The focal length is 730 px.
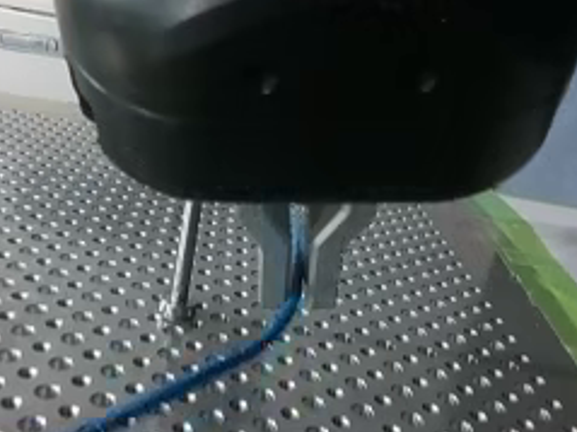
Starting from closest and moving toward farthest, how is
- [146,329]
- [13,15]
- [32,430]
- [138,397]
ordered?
[32,430], [138,397], [146,329], [13,15]

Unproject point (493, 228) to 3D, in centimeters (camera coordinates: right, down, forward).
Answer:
(15.6, 1.0, 57.4)

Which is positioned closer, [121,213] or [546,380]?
[546,380]

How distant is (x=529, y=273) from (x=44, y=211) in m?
0.31

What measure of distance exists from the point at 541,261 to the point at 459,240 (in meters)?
0.06

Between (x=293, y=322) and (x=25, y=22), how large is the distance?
3.002ft

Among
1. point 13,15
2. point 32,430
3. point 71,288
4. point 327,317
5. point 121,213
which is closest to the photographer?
point 32,430

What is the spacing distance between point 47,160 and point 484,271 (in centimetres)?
30.7

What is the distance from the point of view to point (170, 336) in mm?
314

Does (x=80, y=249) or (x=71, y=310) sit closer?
(x=71, y=310)

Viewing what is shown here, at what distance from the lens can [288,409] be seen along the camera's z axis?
279 mm

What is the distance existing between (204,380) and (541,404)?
15.0cm

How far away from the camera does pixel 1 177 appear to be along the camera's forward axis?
0.46 meters

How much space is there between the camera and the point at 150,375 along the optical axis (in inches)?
11.06

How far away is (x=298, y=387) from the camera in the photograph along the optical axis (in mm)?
295

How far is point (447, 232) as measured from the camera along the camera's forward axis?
54.1 centimetres

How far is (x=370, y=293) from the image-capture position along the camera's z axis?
406mm

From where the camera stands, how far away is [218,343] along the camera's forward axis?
319mm

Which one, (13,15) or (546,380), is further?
(13,15)

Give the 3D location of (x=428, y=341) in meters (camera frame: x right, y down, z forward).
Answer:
(0.068, 0.061, 0.360)

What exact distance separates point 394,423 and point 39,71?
0.99 m

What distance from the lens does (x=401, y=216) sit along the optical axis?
559 mm

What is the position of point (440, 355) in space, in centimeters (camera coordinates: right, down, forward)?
(7.2, 6.6, 34.8)
